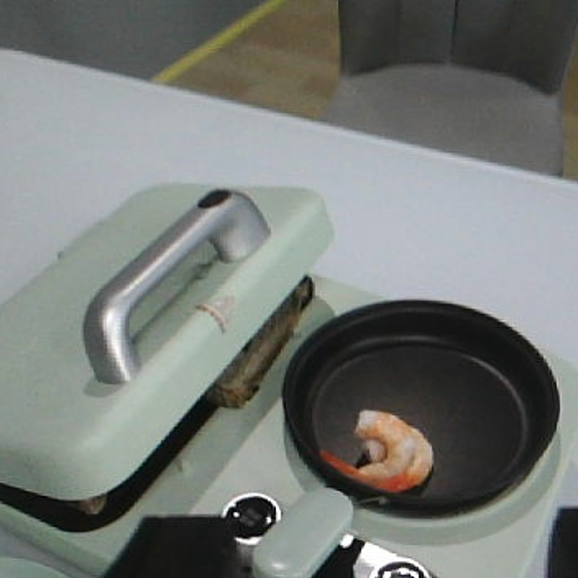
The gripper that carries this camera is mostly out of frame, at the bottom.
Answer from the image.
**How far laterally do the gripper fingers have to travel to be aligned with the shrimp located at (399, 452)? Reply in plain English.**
0.9 cm to the right to line up with the shrimp located at (399, 452).

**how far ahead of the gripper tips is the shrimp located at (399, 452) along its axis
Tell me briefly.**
Still 30.6 cm.

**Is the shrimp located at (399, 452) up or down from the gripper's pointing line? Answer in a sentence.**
For pointing at the shrimp located at (399, 452), the required vertical shift in the end effector's frame is down.

